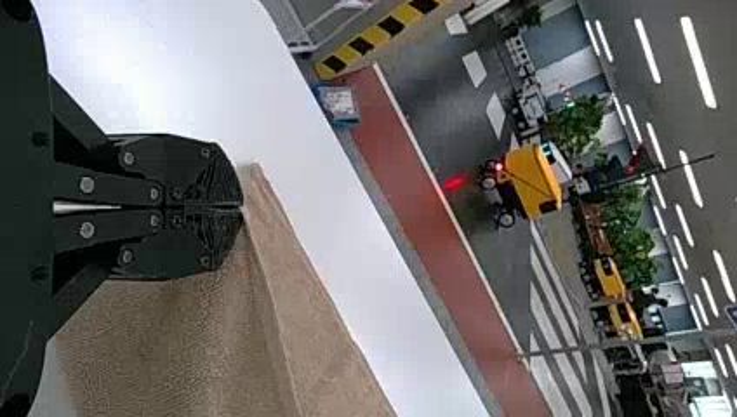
- Say which is more distant from the camera: point (435, 256) or point (131, 28).
= point (435, 256)
- Say which is more distant from the camera: point (711, 211) or point (73, 39).
= point (711, 211)
- Say which is more distant from the camera: point (647, 49) or point (445, 261).
= point (647, 49)
- depth of point (666, 141)
I need it in m. Just the number.
= 7.82
- Can you measure point (73, 39) to point (435, 256)? I need it in m. Just the number.
= 2.54
